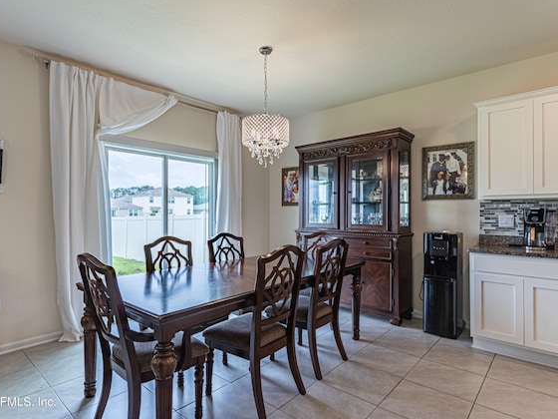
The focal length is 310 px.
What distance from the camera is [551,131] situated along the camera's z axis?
2.73 m

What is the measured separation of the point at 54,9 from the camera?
2146 mm

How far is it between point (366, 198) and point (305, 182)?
0.86 metres

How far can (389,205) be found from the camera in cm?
349

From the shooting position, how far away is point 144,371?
156 cm

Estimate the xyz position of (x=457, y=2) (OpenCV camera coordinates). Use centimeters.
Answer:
(122, -142, 220)

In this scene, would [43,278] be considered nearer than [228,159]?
Yes

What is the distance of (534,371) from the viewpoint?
251cm

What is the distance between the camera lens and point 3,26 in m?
2.34

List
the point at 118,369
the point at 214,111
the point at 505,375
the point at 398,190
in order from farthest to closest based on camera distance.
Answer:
1. the point at 214,111
2. the point at 398,190
3. the point at 505,375
4. the point at 118,369

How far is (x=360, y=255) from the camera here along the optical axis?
371 centimetres

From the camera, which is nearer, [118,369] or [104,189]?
[118,369]

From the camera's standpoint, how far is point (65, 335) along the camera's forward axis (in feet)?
9.27

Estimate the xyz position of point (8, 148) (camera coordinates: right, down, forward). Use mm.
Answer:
(-2367, -536, 2602)

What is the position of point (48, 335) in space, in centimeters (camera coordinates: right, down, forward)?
(-215, 118, 280)

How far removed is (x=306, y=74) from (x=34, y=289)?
3362 mm

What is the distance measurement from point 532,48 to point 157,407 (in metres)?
3.94

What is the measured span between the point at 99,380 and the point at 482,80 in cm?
440

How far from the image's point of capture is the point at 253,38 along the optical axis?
2.59 m

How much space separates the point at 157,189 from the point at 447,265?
10.8ft

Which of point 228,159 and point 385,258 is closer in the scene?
point 385,258

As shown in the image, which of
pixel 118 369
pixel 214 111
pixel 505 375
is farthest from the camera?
pixel 214 111

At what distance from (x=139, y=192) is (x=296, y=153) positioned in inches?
93.6
